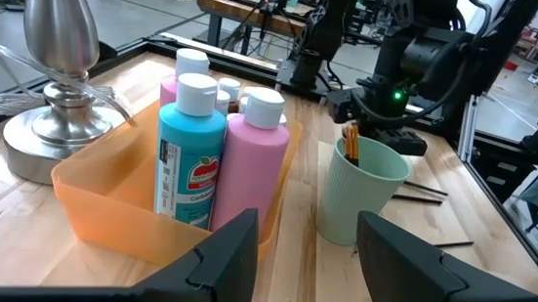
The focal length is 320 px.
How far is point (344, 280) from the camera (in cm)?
32.5
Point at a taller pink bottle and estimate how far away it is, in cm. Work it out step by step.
Pixel: (257, 137)
Edges: (223, 156), (280, 167)
Size in the image = √((280 - 223)² + (167 - 156)²) = 58 px
Real size ≈ 4.5 cm
Distance = focal length × real size / size in the image = 320 × 4.5 / 58 = 24.8 cm
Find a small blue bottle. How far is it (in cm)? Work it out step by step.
Pixel: (192, 123)
Edges: (159, 145), (221, 153)
Size in the image = √((221 - 159)² + (153 - 145)²) = 63 px
Real size ≈ 4.5 cm
Distance = focal length × real size / size in the image = 320 × 4.5 / 63 = 22.9 cm
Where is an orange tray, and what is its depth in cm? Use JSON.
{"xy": [103, 180], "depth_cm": 32.3}
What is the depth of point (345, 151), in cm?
34.0
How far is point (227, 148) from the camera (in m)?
0.241
